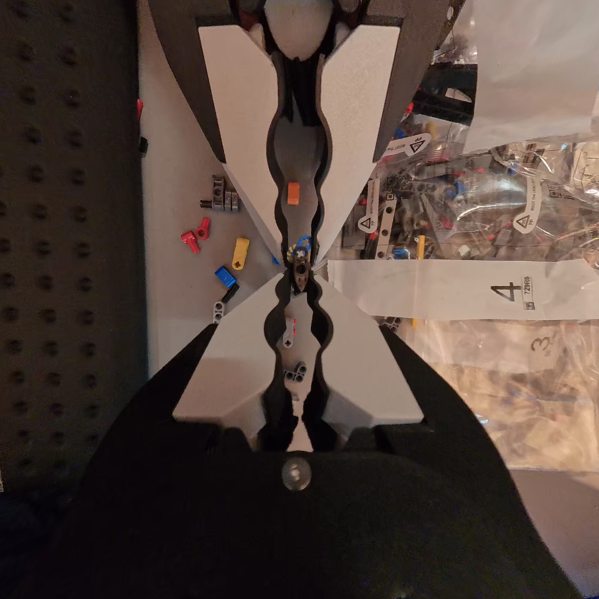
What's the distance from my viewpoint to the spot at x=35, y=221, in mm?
Approx. 154 millimeters
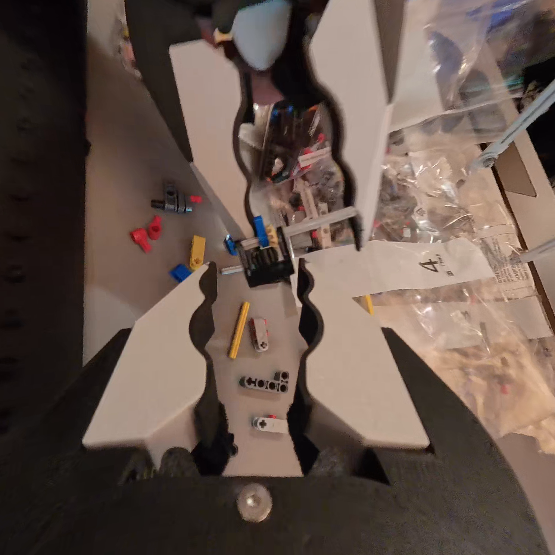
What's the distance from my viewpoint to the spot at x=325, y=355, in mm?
Approx. 83 millimeters
